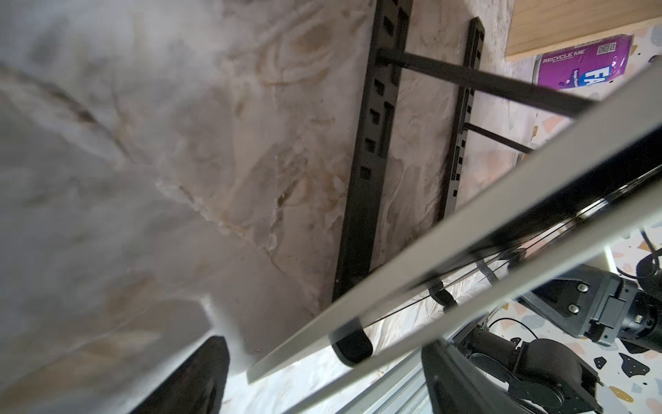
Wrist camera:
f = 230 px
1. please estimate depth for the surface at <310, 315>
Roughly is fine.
The camera is 15 centimeters from the surface at <310, 315>.
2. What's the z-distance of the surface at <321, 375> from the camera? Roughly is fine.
About 16 centimeters.
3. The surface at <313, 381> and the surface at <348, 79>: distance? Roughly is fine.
Just about 18 centimeters.
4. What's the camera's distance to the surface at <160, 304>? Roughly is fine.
Maybe 9 centimeters.
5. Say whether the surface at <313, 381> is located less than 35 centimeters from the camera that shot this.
yes
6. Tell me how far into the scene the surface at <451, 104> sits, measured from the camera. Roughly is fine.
Approximately 23 centimeters.
